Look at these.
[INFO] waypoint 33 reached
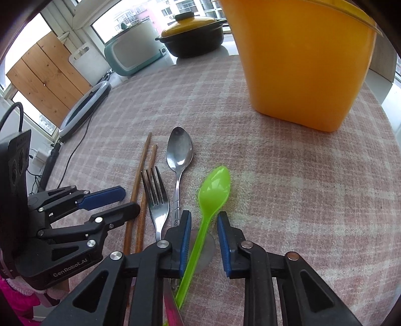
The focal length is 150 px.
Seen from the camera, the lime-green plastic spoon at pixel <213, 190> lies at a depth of 11.9 centimeters.
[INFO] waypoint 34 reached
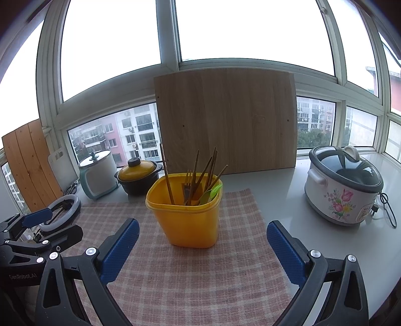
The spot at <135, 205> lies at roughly 48.6 centimeters from the camera.
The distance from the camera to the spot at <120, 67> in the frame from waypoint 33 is 31.6 centimeters.
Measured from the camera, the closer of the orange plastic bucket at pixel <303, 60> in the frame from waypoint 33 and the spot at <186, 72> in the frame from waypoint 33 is the orange plastic bucket at pixel <303, 60> in the frame from waypoint 33.
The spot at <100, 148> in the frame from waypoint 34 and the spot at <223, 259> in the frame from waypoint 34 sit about 78.1 centimeters from each other.
